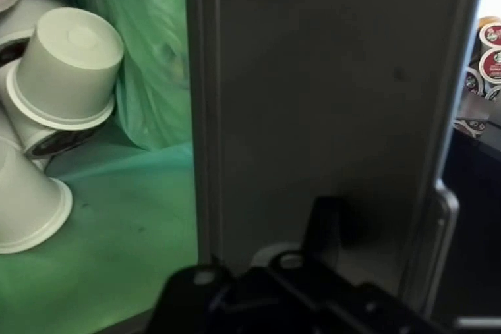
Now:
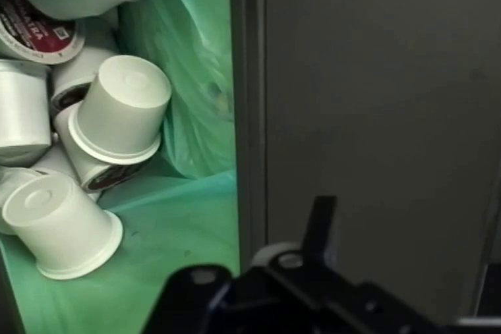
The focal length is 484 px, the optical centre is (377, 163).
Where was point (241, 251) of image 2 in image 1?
[199, 230]
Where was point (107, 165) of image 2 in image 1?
[52, 131]
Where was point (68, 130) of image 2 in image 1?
[7, 90]
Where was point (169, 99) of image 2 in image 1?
[120, 59]
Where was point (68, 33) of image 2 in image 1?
out of view
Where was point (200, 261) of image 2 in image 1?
[156, 238]
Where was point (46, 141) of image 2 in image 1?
out of view
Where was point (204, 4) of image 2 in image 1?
out of view
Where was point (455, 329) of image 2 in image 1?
on the gripper
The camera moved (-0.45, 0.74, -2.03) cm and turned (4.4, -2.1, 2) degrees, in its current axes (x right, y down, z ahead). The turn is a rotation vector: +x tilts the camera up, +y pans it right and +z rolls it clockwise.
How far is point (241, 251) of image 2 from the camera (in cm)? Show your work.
Match in image 1: (199, 230)
Lens distortion: small
Without the rotation = (199, 230) rotated by (-4.4, 2.1, -2) degrees = (220, 273)
Shift in y = 273 - 251 = 22 px
Pixels from centre = 273 - 163 = 110 px
Depth = (focal length * move down - pixels from centre * move ahead) / shift = (484 * 0.74 - 110 * (-2.03)) / 22 = (358.16 - (-223.3)) / 22 = 581.46 / 22 = 26.4 cm
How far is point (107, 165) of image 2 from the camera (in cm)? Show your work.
Match in image 1: (52, 131)
Lens distortion: small
Without the rotation = (52, 131) rotated by (-4.4, 2.1, -2) degrees = (77, 179)
Shift in x = 77 - 107 = -30 px
Pixels from centre = 77 - 377 = -300 px
Depth = (focal length * move right - pixels from centre * move ahead) / shift = (484 * (-0.45) - (-300) * (-2.03)) / (-30) = (-217.8 - 609) / (-30) = -826.8 / (-30) = 27.6 cm
